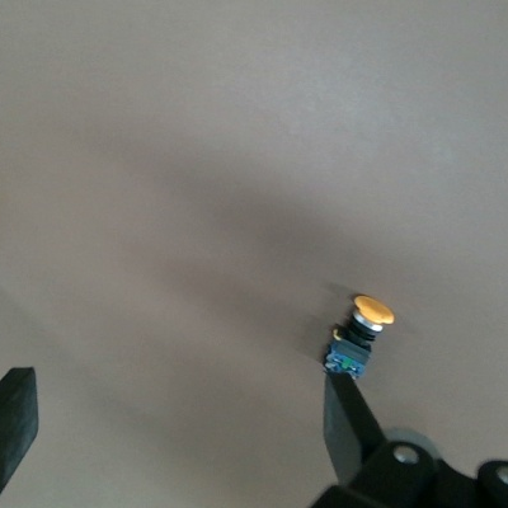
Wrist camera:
the yellow-orange-capped button at 357,334 ahead of fingertips along the tool axis (inches):
11.3
sideways alignment to the yellow-orange-capped button at 357,334 (inches):
right 5.7
